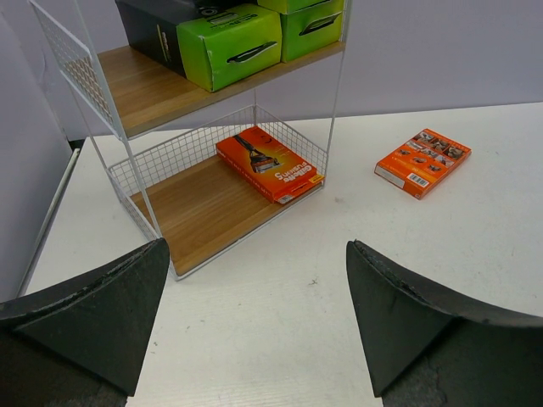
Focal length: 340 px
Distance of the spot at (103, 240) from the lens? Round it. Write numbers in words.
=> twenty inches
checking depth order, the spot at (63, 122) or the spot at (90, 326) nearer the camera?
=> the spot at (90, 326)
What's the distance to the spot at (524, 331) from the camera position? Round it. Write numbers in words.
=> two inches
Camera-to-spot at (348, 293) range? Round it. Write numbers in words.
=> eighteen inches
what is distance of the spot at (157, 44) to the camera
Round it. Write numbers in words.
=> fourteen inches
